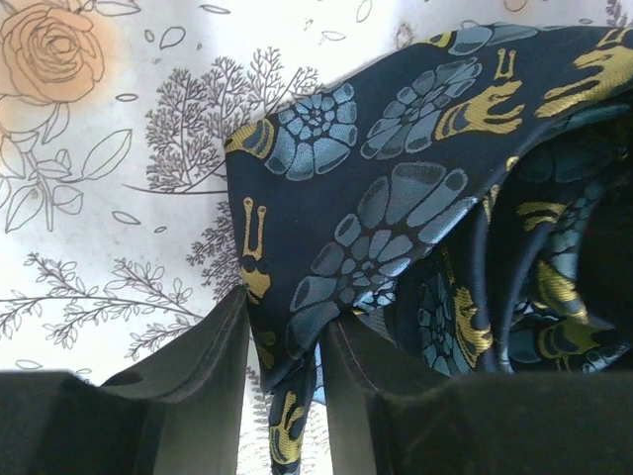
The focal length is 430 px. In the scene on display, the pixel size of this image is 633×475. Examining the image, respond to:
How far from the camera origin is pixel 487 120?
0.344 ft

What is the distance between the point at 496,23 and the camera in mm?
139

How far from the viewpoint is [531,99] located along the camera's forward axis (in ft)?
0.331

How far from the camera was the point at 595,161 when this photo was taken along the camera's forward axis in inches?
4.63

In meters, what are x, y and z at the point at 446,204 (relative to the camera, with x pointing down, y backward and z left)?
(-0.008, -0.101, -0.030)

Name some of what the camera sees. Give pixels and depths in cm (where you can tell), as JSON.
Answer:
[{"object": "flowered tablecloth", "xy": [20, 248], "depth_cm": 12.8}, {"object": "tie", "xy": [386, 189]}]

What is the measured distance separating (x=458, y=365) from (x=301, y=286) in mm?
50

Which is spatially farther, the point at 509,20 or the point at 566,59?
the point at 509,20

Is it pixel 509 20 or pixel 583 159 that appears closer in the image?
pixel 583 159

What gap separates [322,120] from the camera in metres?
0.134

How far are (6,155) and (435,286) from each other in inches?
5.23

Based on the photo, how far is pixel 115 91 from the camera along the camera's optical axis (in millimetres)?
123

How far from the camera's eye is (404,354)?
0.294ft

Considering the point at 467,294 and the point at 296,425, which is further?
the point at 296,425

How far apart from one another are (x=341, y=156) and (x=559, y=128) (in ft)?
0.186

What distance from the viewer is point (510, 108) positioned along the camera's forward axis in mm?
103

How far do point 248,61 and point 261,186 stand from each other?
3.8 cm

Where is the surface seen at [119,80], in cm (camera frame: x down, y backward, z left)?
(-4.6, -12.2, 5.8)
